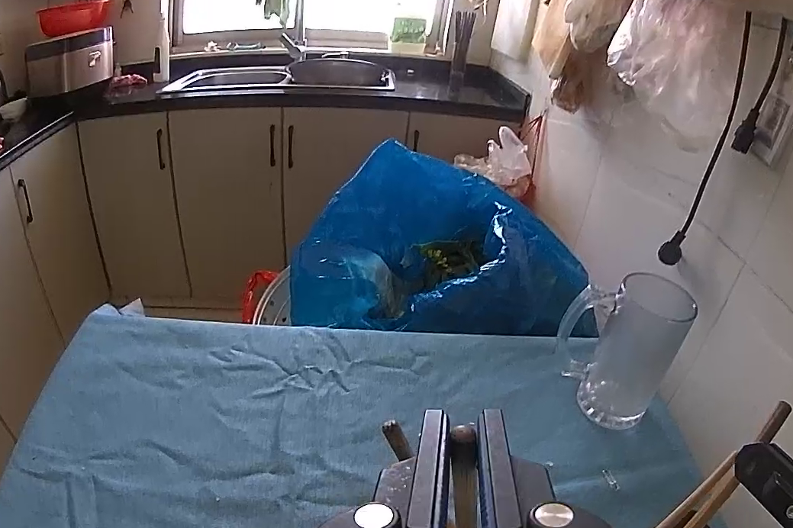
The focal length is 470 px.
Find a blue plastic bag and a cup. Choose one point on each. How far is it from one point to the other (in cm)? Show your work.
Blue plastic bag: pixel (359, 272), depth ≈ 71.5 cm
Cup: pixel (648, 313), depth ≈ 39.2 cm
Gap across the image ≈ 32.9 cm
Depth gap = 71.5 − 39.2 = 32.3 cm
Total distance = √(gap across the image² + depth gap²) = √(32.9² + 32.3²) = 46.1 cm
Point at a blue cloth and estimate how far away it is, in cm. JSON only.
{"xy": [164, 440], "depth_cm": 35.3}
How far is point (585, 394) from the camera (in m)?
0.480
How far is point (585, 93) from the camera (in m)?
0.901
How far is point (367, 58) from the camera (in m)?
1.570
